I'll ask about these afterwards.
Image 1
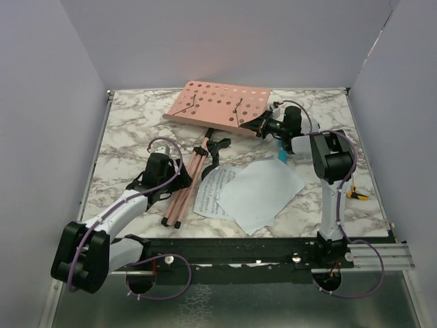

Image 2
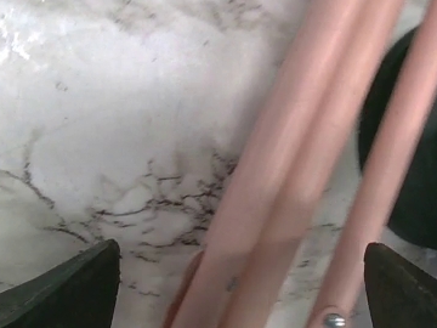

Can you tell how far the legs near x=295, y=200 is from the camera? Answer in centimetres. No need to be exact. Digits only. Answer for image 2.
15
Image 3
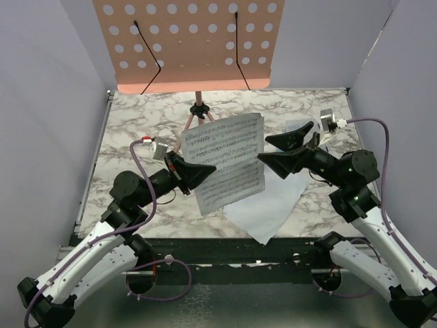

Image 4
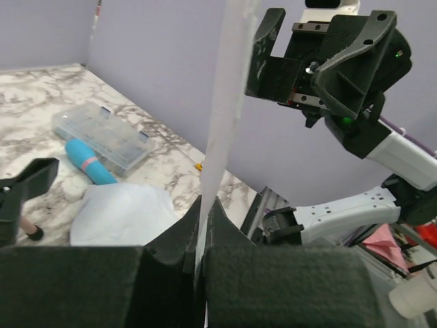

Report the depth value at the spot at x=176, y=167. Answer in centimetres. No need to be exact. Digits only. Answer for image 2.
18
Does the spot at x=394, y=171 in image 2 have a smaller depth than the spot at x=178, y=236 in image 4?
No
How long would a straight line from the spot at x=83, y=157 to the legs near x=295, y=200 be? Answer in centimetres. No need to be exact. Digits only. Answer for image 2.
8
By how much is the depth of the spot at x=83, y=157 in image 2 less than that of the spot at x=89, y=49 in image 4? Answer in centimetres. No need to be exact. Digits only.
73
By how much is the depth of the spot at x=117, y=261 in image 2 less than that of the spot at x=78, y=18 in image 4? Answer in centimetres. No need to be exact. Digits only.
64
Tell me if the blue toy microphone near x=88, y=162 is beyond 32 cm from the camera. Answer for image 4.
Yes
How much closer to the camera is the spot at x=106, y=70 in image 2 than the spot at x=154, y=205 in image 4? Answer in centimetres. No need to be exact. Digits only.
38
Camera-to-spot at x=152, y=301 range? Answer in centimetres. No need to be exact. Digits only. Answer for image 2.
18
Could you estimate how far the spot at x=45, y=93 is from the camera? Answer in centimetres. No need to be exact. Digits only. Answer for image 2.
16
